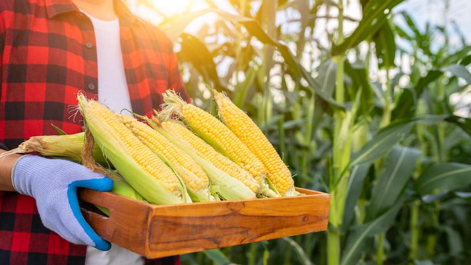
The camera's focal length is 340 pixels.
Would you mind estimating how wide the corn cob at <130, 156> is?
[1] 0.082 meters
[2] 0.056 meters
2
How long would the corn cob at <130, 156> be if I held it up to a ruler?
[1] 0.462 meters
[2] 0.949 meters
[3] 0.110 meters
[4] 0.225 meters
4
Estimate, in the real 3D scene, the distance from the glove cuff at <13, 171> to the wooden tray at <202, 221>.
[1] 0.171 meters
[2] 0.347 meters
2
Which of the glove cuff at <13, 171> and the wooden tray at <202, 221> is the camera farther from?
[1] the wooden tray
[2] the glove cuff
2
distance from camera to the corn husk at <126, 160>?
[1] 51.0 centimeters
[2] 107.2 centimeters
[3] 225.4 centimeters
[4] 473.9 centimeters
1
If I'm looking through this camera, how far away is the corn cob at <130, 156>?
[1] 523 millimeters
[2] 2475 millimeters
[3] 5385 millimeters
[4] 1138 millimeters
1
